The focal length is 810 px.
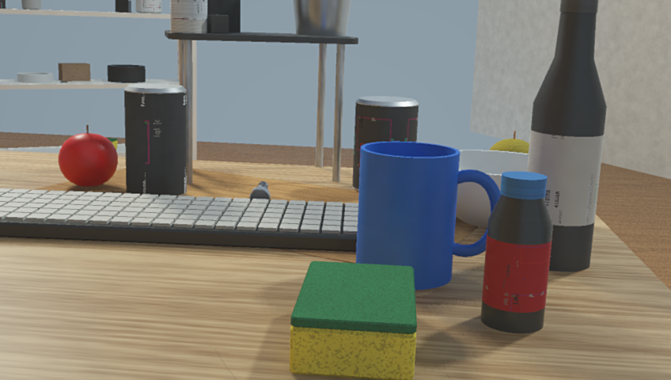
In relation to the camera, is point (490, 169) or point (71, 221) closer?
point (71, 221)

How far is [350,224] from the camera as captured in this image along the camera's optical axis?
29.21 inches

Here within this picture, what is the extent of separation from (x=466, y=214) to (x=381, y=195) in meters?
0.21

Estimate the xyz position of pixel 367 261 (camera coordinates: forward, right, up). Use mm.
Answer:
(632, 25, -56)

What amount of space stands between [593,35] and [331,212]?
0.947 feet

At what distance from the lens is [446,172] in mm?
611

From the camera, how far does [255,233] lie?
2.343 feet

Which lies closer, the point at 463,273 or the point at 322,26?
the point at 463,273

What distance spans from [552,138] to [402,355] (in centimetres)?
28.2

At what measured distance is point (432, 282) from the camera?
62.5 cm

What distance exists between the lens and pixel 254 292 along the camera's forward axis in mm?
605

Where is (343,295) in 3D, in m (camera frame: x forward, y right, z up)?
(0.501, 0.005, -0.065)

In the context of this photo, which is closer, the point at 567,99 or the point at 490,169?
the point at 567,99

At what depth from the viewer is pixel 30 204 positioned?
0.77 m

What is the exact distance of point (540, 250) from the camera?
0.53m

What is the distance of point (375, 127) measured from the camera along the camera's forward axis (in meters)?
0.92

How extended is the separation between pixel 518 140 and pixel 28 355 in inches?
26.86
